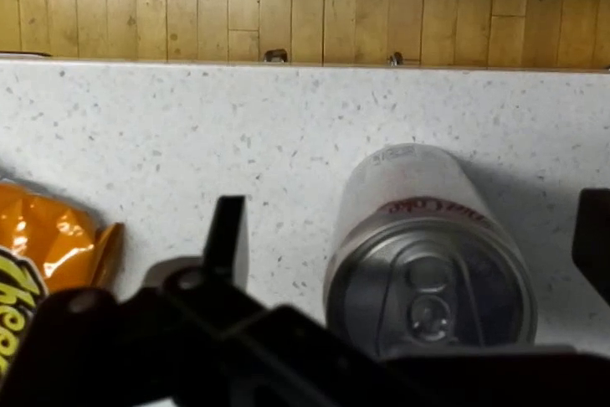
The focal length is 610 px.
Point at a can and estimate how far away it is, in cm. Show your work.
Pixel: (427, 278)
Edges: (332, 257), (511, 238)
Apparent size = √((511 - 332)² + (257 - 238)²) = 180 px
Actual size ≈ 4.7 cm
Depth = focal length · actual size / apparent size = 610 · 4.7 / 180 = 15.9 cm
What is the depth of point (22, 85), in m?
0.271
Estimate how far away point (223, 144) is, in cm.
26.7
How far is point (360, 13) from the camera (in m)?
1.122
